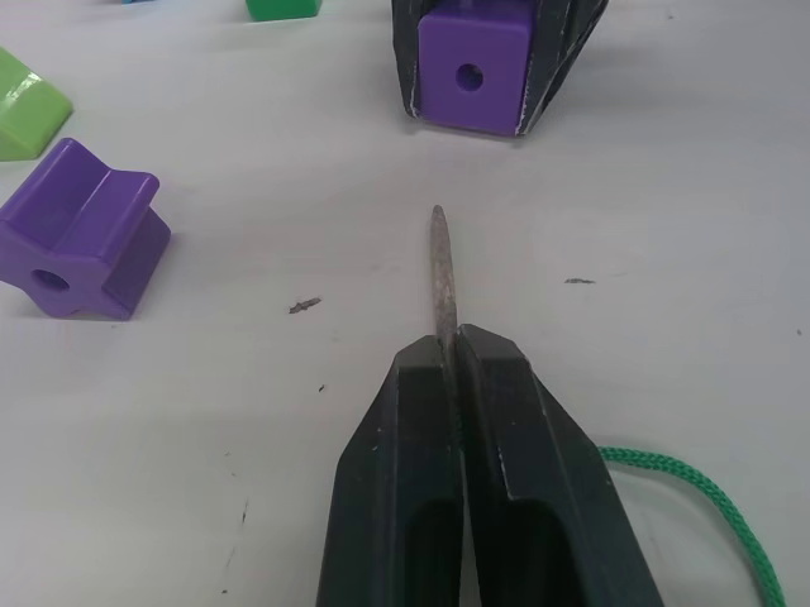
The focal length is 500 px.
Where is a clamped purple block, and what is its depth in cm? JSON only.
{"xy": [82, 237], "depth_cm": 11.1}
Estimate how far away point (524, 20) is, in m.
0.122
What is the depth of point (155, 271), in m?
0.130
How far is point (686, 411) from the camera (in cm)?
9.4
